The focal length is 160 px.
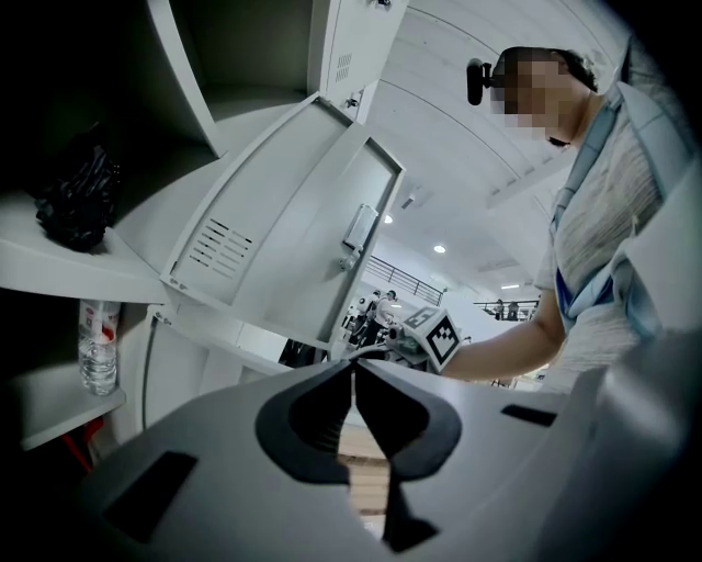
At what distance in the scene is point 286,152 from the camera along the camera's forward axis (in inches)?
8.56

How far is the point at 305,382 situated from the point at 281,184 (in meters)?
0.256

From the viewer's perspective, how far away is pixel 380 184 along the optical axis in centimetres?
31.7

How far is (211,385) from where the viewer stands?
0.481 feet

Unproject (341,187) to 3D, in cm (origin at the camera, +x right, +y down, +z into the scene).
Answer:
(-1.7, -16.5, 27.0)

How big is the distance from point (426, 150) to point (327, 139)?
1.802 m

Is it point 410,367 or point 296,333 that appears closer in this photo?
point 410,367

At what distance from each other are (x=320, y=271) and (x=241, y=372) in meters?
0.179

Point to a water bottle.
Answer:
[98,347]

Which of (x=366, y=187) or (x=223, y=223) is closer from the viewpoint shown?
(x=223, y=223)

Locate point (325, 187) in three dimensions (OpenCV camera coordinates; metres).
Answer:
(-0.043, -0.152, 0.247)

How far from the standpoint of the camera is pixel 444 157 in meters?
1.367

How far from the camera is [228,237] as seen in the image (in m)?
0.187

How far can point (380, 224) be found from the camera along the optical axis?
308 mm

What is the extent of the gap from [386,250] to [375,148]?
546.7 cm

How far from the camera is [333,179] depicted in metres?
0.254

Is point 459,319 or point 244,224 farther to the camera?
point 459,319

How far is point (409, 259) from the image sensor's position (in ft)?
18.604
